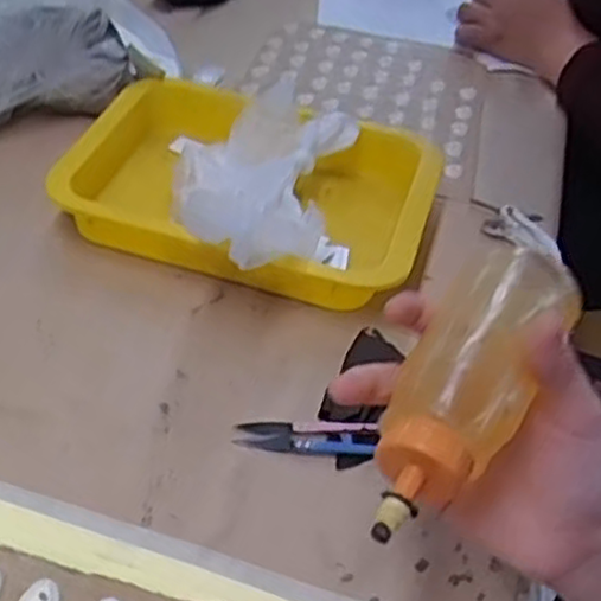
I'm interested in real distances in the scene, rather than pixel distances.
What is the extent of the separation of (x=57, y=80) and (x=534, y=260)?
1.463ft

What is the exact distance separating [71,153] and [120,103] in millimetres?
85

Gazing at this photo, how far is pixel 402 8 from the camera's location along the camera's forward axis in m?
1.047

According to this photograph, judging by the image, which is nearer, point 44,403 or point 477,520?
point 477,520

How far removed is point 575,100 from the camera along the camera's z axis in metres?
0.901

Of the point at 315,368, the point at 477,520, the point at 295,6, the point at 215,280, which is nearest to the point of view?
the point at 477,520

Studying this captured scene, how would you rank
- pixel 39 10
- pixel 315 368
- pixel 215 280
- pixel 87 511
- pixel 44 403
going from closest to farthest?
pixel 87 511 < pixel 44 403 < pixel 315 368 < pixel 215 280 < pixel 39 10

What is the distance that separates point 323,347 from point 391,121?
374mm

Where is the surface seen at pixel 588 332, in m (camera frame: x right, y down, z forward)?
(0.456, 0.057, 1.399)

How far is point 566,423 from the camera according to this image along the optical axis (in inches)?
13.71

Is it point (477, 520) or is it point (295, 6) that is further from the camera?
point (295, 6)

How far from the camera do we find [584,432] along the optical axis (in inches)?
13.75

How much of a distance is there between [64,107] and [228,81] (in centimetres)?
21.1

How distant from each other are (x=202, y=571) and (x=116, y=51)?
442mm

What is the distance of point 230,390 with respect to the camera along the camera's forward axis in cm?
48.9

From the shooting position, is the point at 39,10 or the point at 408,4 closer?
the point at 39,10

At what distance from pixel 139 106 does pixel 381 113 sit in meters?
0.266

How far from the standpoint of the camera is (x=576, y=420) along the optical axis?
0.347 m

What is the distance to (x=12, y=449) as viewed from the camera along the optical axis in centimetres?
42.8

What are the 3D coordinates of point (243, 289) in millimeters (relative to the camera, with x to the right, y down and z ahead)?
(-39, -6, 556)

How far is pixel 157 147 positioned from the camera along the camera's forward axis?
2.194 feet

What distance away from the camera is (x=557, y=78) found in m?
0.882

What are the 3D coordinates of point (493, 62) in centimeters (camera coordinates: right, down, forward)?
(19.4, -24.1, 91.7)
